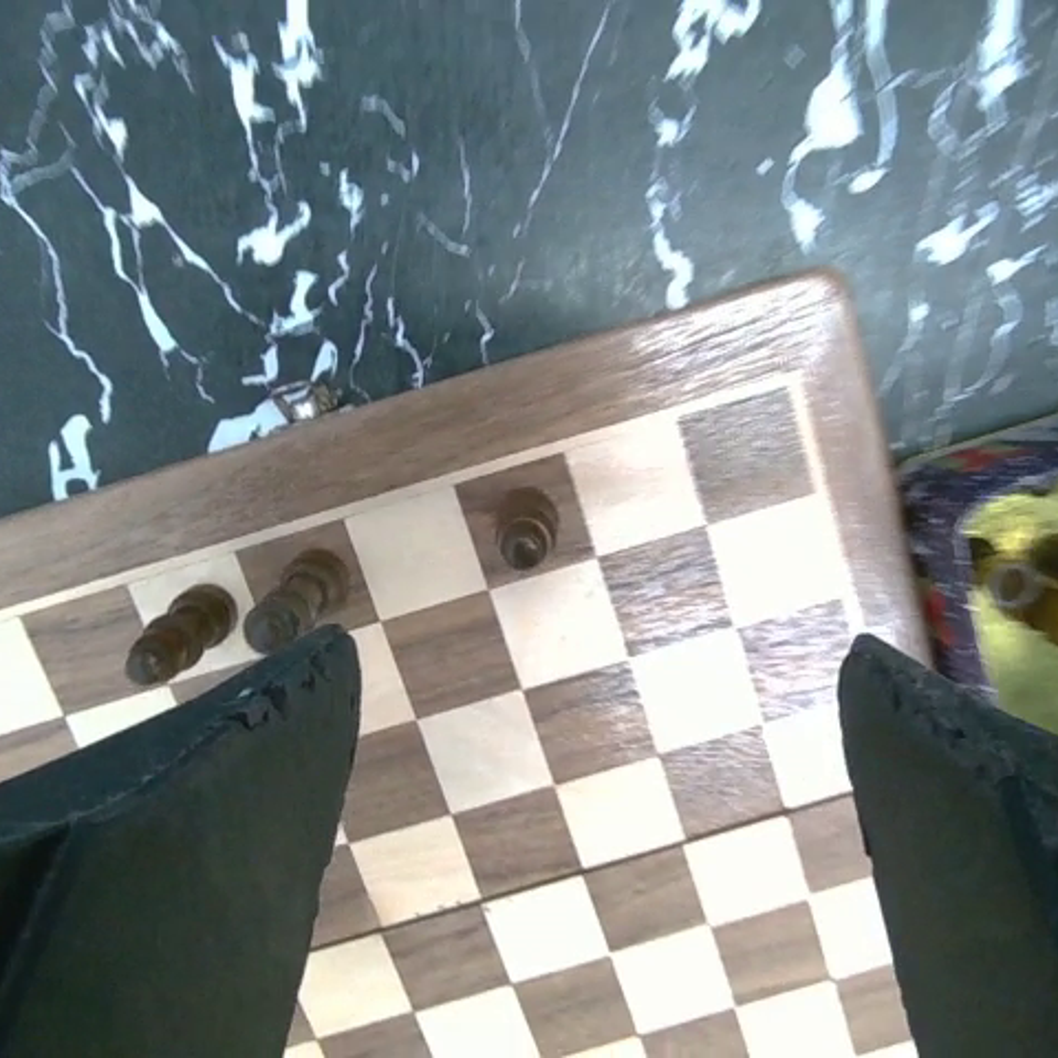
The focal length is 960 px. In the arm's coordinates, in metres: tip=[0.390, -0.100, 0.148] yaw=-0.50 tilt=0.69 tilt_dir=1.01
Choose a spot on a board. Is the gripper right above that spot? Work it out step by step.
Board: pixel (598, 891)
Going straight down, the gripper lands at: (581, 527)
Offset right in the image ≈ 0.005 m
Offset up in the image ≈ -0.108 m
Image right, in the arm's axes = (cos(yaw), sin(yaw)) = (cos(-0.50), sin(-0.50)) = (0.878, -0.479)
Image up, in the arm's axes = (-sin(yaw), cos(yaw)) = (0.479, 0.878)
Move = offset right × image right + offset up × image up = 0.005 × (0.878, -0.479) + (-0.108) × (0.479, 0.878) = (-0.047, -0.097) m
New position = tip + move = (0.390, -0.100) + (-0.047, -0.097) = (0.343, -0.197) m
Distance to move = √((-0.047)² + (-0.097)²) = 0.108 m
Lined up (within 0.02 m)? 0.108 ≥ 0.02, so no
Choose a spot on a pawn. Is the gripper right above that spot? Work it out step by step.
Pawn: pixel (190, 629)
Going straight down, the gripper lands at: (581, 527)
Offset right in the image ≈ -0.095 m
Offset up in the image ≈ -0.020 m
Image right, in the arm's axes = (cos(yaw), sin(yaw)) = (cos(-0.50), sin(-0.50)) = (0.878, -0.479)
Image up, in the arm's axes = (-sin(yaw), cos(yaw)) = (0.479, 0.878)
Move = offset right × image right + offset up × image up = -0.095 × (0.878, -0.479) + (-0.020) × (0.479, 0.878) = (-0.093, 0.028) m
New position = tip + move = (0.390, -0.100) + (-0.093, 0.028) = (0.297, -0.072) m
Distance to move = √((-0.093)² + 0.028²) = 0.097 m
Lined up (within 0.02 m)? 0.097 ≥ 0.02, so no
